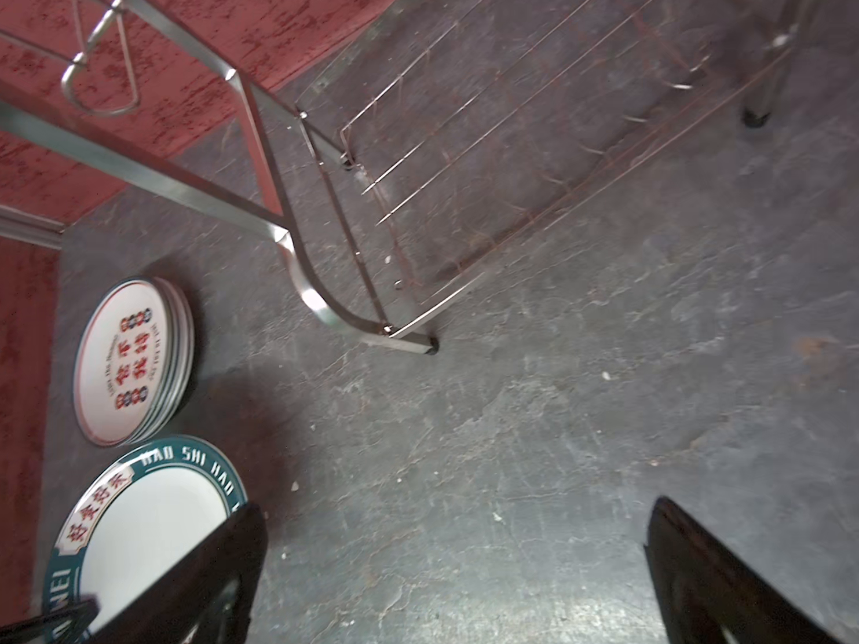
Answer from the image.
- how much distance between gripper fingers and the dish rack @ <544, 92>
(A) 374 mm
(B) 264 mm
(C) 529 mm
(D) 187 mm
- A
- If the gripper moves 87 mm in the direction it points, is it still short of the teal-banded plate @ <170, 491>, or not?
(A) Yes
(B) No
- A
- What lateral offset separates the teal-banded plate @ <170, 491> from the gripper's fingertips?
(A) 259 mm to the right
(B) 259 mm to the left
- B
